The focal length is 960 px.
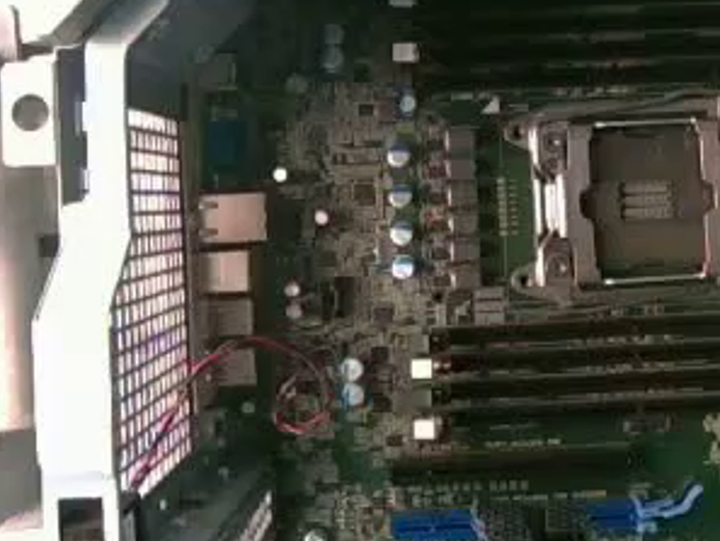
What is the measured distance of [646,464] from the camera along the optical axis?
1.173 ft

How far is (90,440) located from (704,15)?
257 millimetres

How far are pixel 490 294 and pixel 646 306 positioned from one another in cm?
5.8

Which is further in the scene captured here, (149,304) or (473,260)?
(473,260)

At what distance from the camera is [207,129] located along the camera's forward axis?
0.353 m

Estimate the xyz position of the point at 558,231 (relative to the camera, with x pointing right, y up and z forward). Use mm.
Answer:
(74, 14, 347)

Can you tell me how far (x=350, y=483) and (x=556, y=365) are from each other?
0.089 meters

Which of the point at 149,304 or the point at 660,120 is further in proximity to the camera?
the point at 660,120

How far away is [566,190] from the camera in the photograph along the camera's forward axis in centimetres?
34.6

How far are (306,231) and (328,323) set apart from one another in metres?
0.035

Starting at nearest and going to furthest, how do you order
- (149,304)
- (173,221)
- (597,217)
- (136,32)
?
1. (136,32)
2. (149,304)
3. (173,221)
4. (597,217)

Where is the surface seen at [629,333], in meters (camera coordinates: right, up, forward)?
(0.101, -0.024, 0.352)

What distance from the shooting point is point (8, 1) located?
0.389m

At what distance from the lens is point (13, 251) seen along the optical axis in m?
0.394

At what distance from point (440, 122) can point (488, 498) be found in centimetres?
14.2

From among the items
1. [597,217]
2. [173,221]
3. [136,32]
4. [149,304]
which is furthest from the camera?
[597,217]

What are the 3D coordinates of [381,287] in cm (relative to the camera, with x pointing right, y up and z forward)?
(0.9, -0.6, 36.3)

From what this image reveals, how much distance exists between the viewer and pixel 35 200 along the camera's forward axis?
39.4 centimetres

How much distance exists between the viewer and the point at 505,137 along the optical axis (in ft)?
1.159

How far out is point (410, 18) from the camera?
34.6 cm

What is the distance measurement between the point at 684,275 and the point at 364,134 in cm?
13.1

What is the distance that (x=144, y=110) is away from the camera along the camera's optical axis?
0.958 ft

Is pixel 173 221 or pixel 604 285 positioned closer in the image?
pixel 173 221
